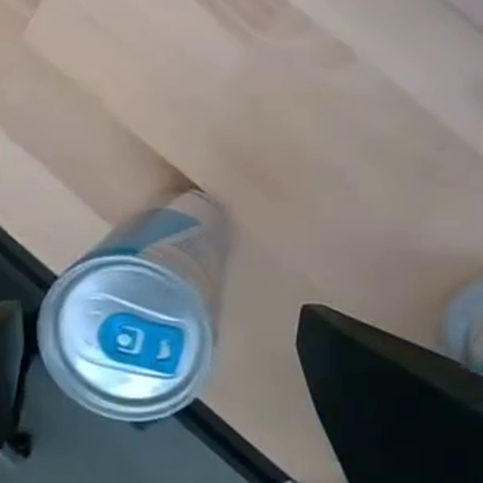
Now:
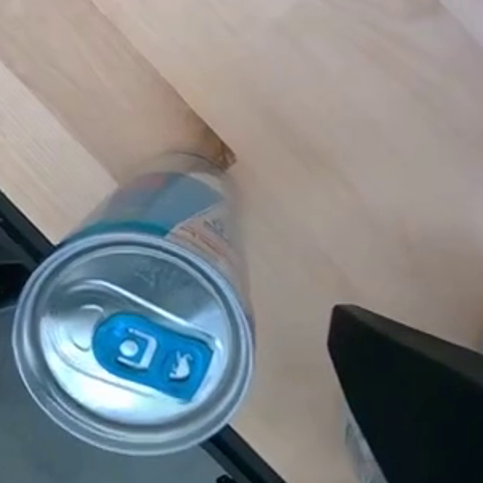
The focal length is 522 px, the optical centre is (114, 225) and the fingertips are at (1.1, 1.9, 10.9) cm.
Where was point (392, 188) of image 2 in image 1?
[342, 207]
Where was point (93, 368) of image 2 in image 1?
[100, 358]
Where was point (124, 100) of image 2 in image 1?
[108, 157]
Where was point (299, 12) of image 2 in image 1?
[240, 72]
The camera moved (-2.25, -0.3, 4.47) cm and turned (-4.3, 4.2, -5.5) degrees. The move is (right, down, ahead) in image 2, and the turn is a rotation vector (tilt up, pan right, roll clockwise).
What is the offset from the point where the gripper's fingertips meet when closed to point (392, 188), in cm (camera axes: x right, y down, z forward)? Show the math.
Same point in image 1: (342, 207)
Lens distortion: small
With the camera's turn undone = (342, 207) rotated by (4.3, -4.2, 5.5) degrees = (301, 188)
Disparity in x = 301 - 392 = -91 px
Pixels from centre = 301 - 114 = 187 px
Depth = (focal length * move right - pixels from centre * move ahead) / disparity = (522 * (-2.25) - 187 * 4.47) / (-91) = (-1174.5 - 835.89) / (-91) = -2010.39 / (-91) = 22.1 cm
Right of the camera = (x - centre x) * depth / focal length = (392 - 114) * 22.1 / 522 = 11.8 cm
Down from the camera = (y - centre y) * depth / focal length = (188 - 225) * 22.1 / 522 = -1.6 cm
Offset = (right, down, depth) - fingertips = (11.8, -1.6, 22.1) - (1.1, 1.9, 10.9) = (10.7, -3.5, 11.2) cm
If I closed now, would that point be between the fingertips? no
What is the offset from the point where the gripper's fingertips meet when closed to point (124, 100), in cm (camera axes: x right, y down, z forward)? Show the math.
Same point in image 1: (108, 157)
Lens distortion: small
With the camera's turn undone = (108, 157) rotated by (4.3, -4.2, 5.5) degrees = (78, 114)
Disparity in x = 78 - 124 = -46 px
Pixels from centre = 78 - 114 = -36 px
Depth = (focal length * move right - pixels from centre * move ahead) / disparity = (522 * (-2.25) - (-36) * 4.47) / (-46) = (-1174.5 - (-160.92)) / (-46) = -1013.58 / (-46) = 22.0 cm
Right of the camera = (x - centre x) * depth / focal length = (124 - 114) * 22.0 / 522 = 0.4 cm
Down from the camera = (y - centre y) * depth / focal length = (100 - 225) * 22.0 / 522 = -5.3 cm
Offset = (right, down, depth) - fingertips = (0.4, -5.3, 22.0) - (1.1, 1.9, 10.9) = (-0.7, -7.2, 11.1) cm
If I closed now, would that point be between the fingertips? no
